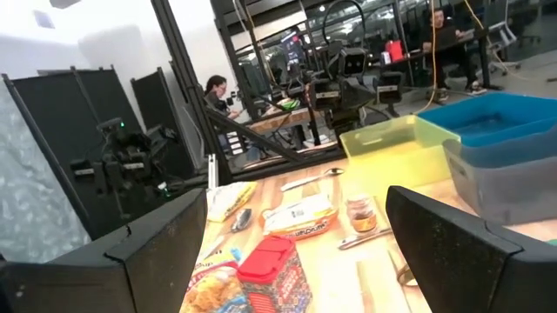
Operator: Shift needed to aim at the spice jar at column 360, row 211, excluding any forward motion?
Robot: right 0.109 metres / down 0.164 metres
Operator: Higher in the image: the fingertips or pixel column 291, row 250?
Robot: the fingertips
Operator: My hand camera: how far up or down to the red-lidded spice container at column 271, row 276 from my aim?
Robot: down 0.154 metres
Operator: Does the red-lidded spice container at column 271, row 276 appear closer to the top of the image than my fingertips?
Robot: no
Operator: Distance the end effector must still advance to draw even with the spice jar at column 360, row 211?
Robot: 0.258 metres
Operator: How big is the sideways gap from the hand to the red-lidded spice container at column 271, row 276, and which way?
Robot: left 0.017 metres
